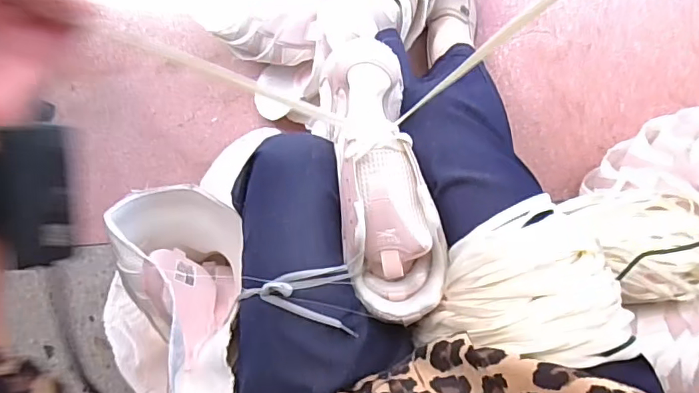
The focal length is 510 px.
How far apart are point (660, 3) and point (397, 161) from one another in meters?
0.746

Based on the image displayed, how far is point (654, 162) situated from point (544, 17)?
12.85 inches

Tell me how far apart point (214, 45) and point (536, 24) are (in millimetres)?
582

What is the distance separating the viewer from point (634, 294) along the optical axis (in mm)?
664

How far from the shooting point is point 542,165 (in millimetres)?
855

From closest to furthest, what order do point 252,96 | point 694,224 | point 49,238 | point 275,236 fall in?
point 49,238 < point 275,236 < point 694,224 < point 252,96

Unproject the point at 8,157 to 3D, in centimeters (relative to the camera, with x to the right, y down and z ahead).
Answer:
(-16.6, -1.9, 24.8)

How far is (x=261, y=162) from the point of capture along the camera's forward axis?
47.1 cm

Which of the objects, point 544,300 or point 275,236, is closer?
point 544,300

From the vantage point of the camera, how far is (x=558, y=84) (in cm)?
88.0

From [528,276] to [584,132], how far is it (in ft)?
1.834

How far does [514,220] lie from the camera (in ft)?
1.366

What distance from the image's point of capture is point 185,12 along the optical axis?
3.053 feet

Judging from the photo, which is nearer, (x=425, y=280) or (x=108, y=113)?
(x=425, y=280)

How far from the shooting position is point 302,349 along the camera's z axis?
40.9 centimetres

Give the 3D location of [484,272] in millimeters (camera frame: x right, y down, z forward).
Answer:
(108, 61, 410)

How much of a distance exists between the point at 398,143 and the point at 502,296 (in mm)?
150

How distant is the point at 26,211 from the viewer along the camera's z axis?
9.59 inches

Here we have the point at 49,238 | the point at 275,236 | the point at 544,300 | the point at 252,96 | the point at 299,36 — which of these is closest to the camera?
the point at 49,238

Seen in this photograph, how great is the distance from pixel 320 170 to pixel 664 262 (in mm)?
474

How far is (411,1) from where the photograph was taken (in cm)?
76.2

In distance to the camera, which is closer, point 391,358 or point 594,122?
point 391,358

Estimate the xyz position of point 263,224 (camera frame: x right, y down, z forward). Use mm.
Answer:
(-76, 24, 452)
